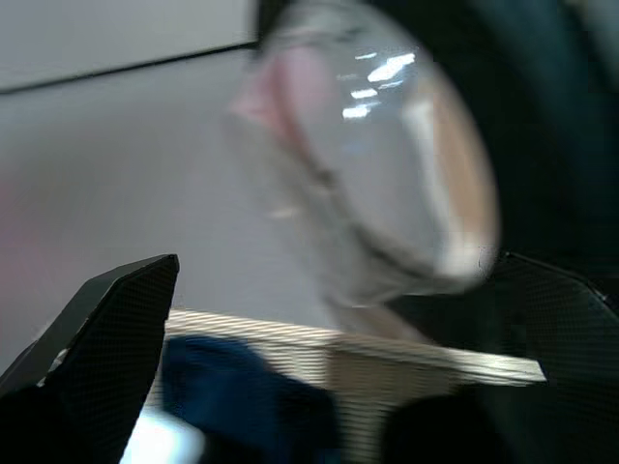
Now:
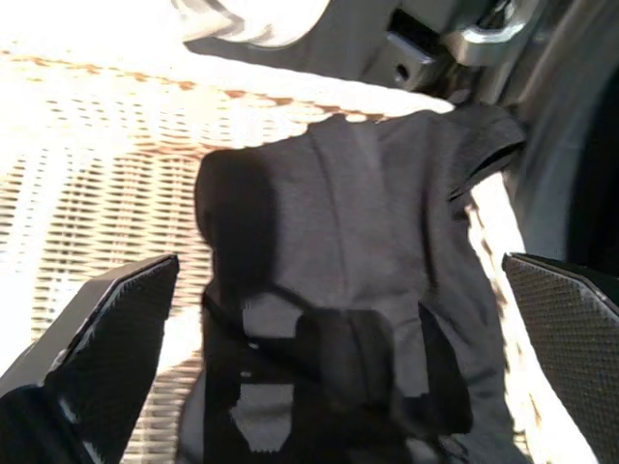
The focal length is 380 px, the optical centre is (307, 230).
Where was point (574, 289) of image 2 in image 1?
on the gripper
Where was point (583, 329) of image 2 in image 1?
on the gripper
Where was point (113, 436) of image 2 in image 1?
on the gripper
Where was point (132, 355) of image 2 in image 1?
on the gripper
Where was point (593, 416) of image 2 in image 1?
on the gripper
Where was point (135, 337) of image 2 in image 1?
on the gripper
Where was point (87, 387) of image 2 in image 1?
on the gripper
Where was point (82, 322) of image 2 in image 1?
on the gripper
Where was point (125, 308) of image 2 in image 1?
on the gripper
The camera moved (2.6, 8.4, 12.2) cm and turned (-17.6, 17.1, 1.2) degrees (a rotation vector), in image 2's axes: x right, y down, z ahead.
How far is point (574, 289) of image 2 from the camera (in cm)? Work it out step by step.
Match in image 1: it moves with the camera, so can't triangulate
Estimated depth ≈ 7.9 cm
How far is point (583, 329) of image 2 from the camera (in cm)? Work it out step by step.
Match in image 1: it moves with the camera, so can't triangulate
Estimated depth ≈ 7.7 cm
